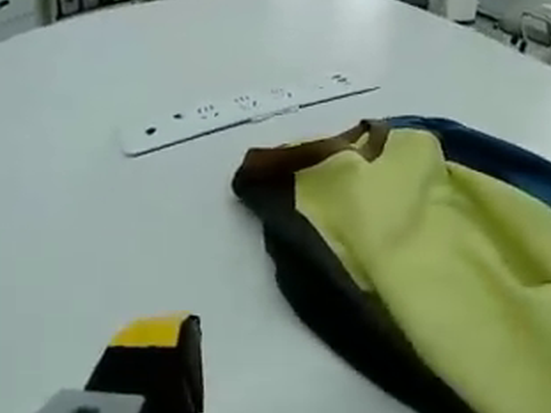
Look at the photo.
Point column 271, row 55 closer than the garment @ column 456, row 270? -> no
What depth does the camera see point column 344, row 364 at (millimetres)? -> Approximately 181 millimetres.
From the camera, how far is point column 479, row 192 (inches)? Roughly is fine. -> Depth: 9 inches.
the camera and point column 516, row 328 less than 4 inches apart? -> no
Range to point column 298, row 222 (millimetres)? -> Looks like 226 millimetres.
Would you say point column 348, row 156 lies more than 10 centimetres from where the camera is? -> yes
